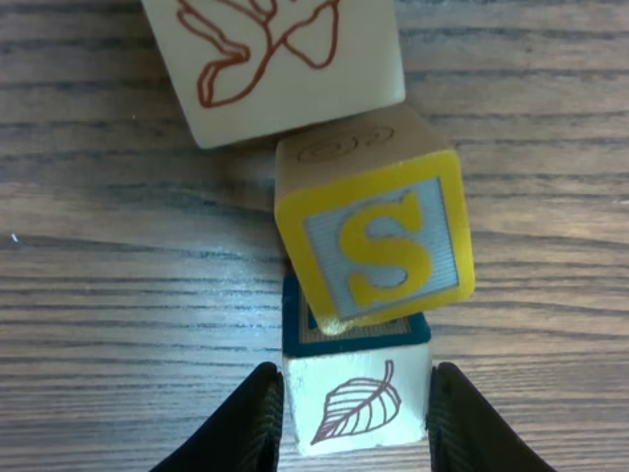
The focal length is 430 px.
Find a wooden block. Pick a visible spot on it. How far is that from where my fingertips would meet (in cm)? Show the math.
Where the fingertips would meet: at (346, 386), depth ≈ 9.5 cm
Wooden block: at (283, 60), depth ≈ 5.6 cm
Ahead = object depth - fingertip depth = 5.6 - 9.5 = -3.9 cm
Right of the fingertips ≈ -0.8 cm
Down from the fingertips ≈ -5.6 cm
Straight-line distance = √(ahead² + right² + down²) = √((-3.9)² + (-0.8)² + (-5.6)²) = 6.9 cm
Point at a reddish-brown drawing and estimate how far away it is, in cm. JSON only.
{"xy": [289, 20], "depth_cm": 5.3}
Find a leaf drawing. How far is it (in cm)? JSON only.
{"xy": [363, 403], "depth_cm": 8.9}
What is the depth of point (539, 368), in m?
0.137
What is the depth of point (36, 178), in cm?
8.9
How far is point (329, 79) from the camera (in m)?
0.057
